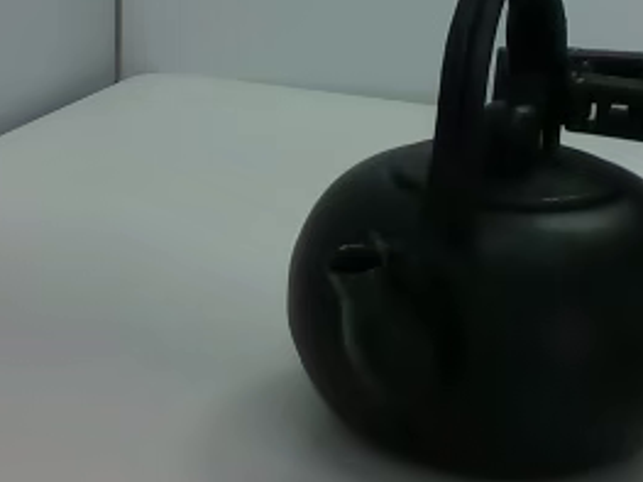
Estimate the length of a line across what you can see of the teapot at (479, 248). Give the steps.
Physical span ~ 11.6 cm
Edge pixels: (296, 348), (625, 170)
Span in the image = sqrt((625 - 296)**2 + (348 - 170)**2) = 374 px
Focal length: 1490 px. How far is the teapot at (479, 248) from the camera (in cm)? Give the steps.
Distance from the camera = focal length * physical span / span in the image = 1490 * 11.6 / 374 = 46.2 cm
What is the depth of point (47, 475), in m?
0.46
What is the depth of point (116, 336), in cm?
55.8
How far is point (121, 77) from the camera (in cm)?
98.6
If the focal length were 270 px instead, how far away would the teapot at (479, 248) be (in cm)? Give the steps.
Distance from the camera = focal length * physical span / span in the image = 270 * 11.6 / 374 = 8.4 cm
